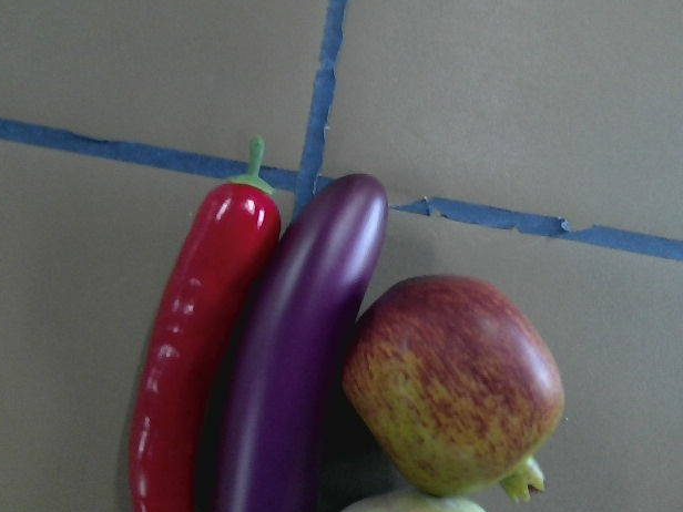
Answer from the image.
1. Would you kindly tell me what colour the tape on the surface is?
It is blue.
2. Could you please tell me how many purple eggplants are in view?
There is one purple eggplant in view.
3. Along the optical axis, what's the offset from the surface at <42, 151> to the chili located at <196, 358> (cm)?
-3.4 centimetres
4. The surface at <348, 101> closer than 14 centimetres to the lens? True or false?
False
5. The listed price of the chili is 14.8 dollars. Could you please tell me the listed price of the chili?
The listed price of the chili is 14.8 dollars.
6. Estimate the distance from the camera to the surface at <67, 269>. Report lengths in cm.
22.2 centimetres
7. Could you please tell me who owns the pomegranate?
Sorry, I can't tell from a photo.
